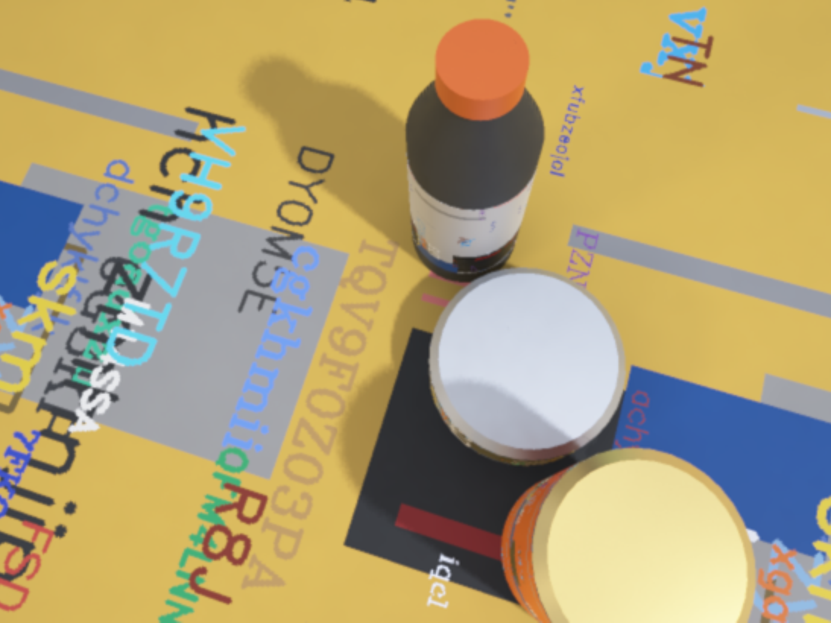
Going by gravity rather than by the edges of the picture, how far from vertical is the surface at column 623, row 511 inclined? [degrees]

90°

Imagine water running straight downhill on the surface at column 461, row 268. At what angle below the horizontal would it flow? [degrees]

90°

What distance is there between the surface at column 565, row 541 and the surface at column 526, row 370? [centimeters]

11.1 cm

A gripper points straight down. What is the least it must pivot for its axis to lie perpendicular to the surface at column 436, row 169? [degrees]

67°

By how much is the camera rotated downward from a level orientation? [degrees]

75°

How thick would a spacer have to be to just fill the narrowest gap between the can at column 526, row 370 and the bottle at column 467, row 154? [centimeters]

0.7 cm

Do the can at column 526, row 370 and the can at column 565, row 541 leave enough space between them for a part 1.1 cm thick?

Nope

